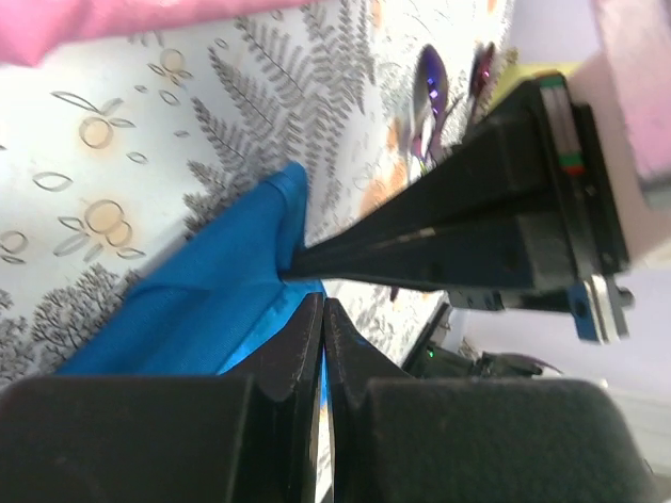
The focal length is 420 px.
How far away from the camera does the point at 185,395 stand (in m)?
0.032

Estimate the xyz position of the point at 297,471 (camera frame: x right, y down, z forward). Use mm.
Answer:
(-6, 32, 60)

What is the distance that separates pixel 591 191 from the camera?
11.9 centimetres

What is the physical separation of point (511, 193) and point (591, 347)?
0.704 m

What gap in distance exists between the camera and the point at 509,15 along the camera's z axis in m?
0.488

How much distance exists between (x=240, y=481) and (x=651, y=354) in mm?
765

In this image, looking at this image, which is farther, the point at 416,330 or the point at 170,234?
the point at 416,330

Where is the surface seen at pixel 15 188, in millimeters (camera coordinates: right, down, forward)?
(-78, -16, 99)

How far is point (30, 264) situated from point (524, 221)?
0.435 ft

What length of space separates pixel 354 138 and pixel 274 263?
10.0 cm

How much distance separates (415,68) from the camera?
292 mm

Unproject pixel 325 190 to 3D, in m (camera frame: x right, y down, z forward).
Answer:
(-0.005, -0.033, 0.229)

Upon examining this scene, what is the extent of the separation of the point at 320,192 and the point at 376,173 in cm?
6.9

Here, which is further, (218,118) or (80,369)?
(218,118)

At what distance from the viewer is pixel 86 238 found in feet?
0.388

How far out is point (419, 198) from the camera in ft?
0.491

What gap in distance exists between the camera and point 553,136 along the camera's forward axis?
11.6 cm

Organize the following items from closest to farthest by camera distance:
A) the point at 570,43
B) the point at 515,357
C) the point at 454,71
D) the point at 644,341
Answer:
the point at 454,71, the point at 515,357, the point at 570,43, the point at 644,341

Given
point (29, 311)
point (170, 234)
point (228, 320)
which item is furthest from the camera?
point (228, 320)

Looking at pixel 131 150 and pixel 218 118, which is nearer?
pixel 131 150

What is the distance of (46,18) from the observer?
83 mm

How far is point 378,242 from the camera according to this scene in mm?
163

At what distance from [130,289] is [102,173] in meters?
0.039
